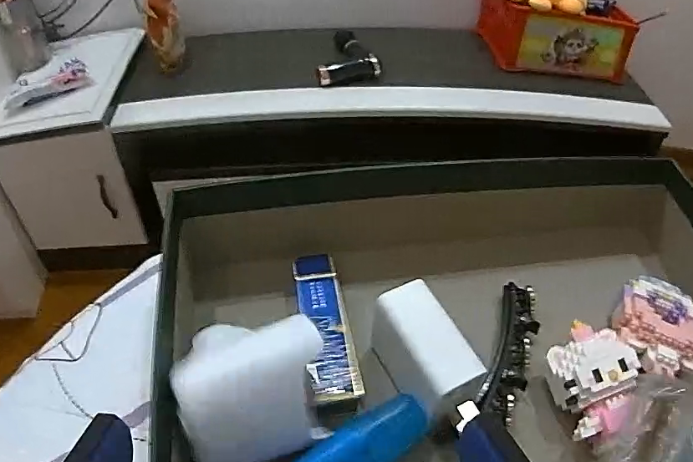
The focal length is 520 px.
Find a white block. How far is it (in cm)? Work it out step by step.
Position in the image: (421, 349)
Edge pixels: (383, 294), (458, 402)
Apparent size = sqrt((458 - 383)^2 + (402 - 294)^2) = 131 px
Actual size: about 5.1 cm
Depth = focal length * actual size / apparent size = 520 * 5.1 / 131 = 20.2 cm
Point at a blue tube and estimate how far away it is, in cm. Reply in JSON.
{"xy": [356, 458], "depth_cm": 18.2}
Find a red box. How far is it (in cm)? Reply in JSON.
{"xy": [528, 39], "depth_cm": 90.1}
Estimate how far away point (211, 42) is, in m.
1.072
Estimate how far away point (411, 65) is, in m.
0.971
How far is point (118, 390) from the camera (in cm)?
22.9
